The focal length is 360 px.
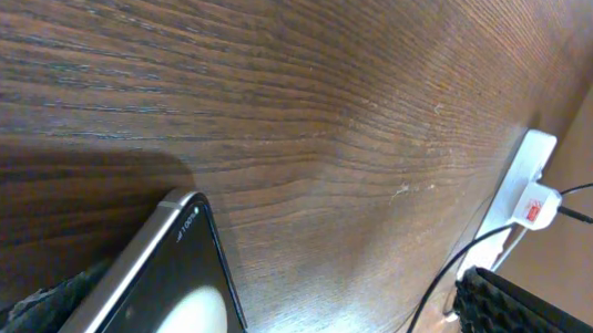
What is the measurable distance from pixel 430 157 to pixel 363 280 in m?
0.090

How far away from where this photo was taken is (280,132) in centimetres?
12.3

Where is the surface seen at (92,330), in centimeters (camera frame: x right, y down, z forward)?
(-4.0, 3.2, 7.1)

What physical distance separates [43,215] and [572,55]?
535 millimetres

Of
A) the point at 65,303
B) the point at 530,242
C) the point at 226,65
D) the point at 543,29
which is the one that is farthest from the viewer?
the point at 530,242

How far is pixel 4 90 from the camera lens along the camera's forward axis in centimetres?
6.6

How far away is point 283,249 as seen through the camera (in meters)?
0.154

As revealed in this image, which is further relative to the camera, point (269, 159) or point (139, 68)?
point (269, 159)

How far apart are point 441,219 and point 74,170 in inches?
11.41

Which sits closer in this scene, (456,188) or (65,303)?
(65,303)

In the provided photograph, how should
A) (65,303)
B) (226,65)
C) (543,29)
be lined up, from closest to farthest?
(65,303) → (226,65) → (543,29)

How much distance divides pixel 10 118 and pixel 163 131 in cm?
3.1

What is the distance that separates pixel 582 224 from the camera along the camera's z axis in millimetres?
693

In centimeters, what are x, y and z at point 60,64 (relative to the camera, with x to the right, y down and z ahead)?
(-4.7, -2.0, 7.0)

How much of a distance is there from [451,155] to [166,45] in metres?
0.225

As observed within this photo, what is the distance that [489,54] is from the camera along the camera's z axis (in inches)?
8.99

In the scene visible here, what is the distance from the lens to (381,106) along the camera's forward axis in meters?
0.162

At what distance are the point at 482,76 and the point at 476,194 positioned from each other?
0.161 metres

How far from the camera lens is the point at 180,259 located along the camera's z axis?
0.314 ft

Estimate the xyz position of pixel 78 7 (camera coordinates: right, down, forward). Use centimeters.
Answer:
(-4.2, -3.1, 6.8)

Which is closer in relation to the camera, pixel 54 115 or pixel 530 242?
pixel 54 115

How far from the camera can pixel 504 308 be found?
0.081 m

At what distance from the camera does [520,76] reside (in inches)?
11.78
